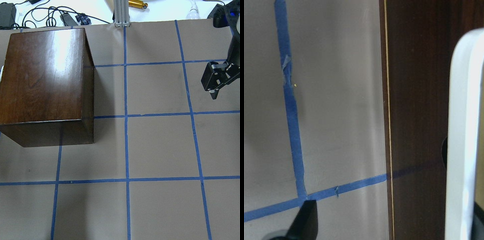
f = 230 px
> What planar move lines the claw up with the white drawer handle at (462, 129), no forward motion?
Options: right 0.035 metres and down 0.058 metres | right 0.035 metres and up 0.058 metres | left 0.035 metres and down 0.058 metres | left 0.035 metres and up 0.058 metres
right 0.035 metres and up 0.058 metres
